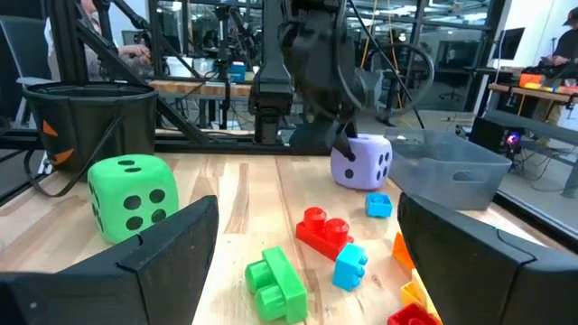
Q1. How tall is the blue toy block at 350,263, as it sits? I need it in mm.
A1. I'd say 34 mm.

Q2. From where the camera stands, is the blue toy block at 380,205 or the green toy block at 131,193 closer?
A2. That's the green toy block.

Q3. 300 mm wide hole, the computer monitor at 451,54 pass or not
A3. no

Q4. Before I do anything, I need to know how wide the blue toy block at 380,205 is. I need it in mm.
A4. About 36 mm, judging by the image.

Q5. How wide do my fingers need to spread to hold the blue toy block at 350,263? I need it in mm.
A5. Roughly 29 mm.

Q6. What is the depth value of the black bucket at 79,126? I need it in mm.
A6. Approximately 400 mm.

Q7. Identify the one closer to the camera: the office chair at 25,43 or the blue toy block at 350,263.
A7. Should be the blue toy block.

